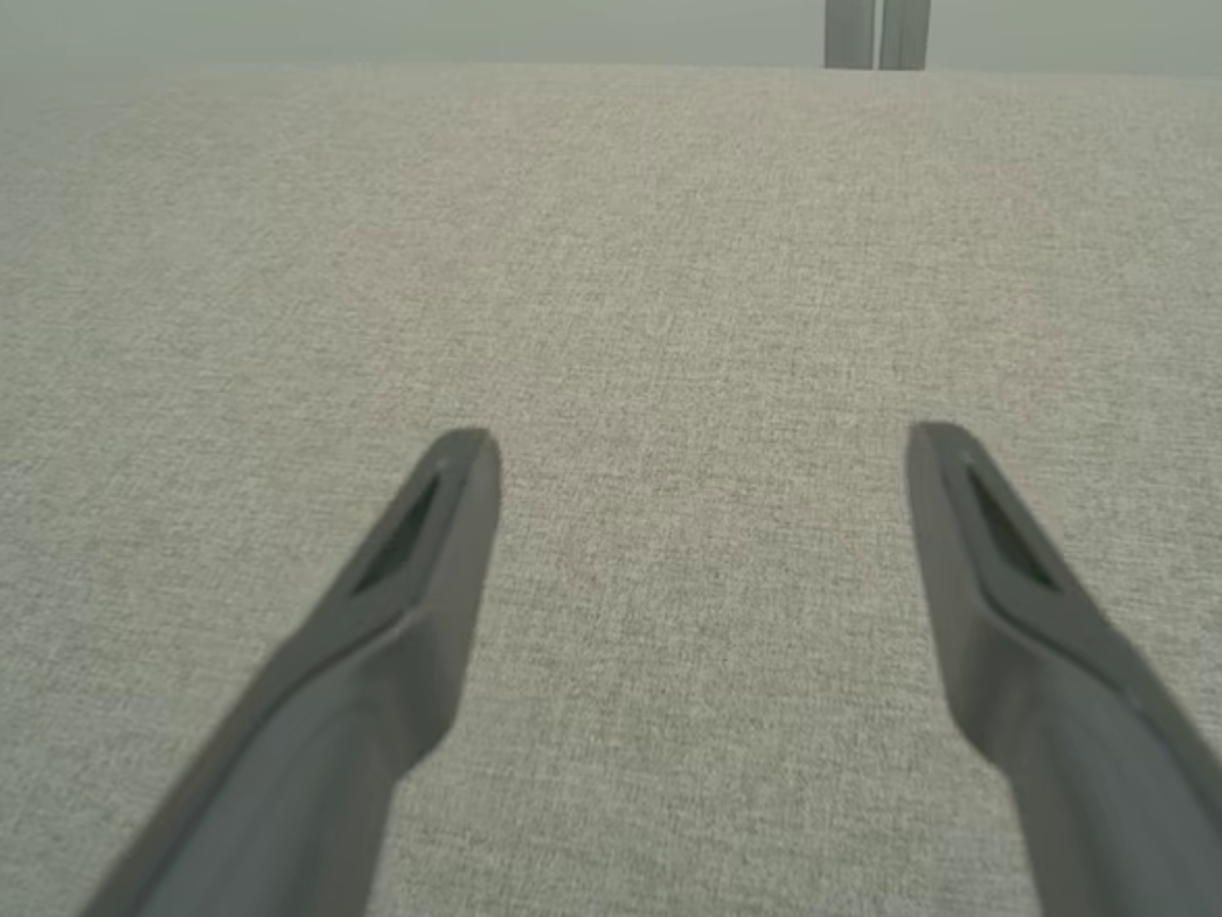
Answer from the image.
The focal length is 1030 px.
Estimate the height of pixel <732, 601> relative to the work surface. 0.0 cm
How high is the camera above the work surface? 19.3 cm
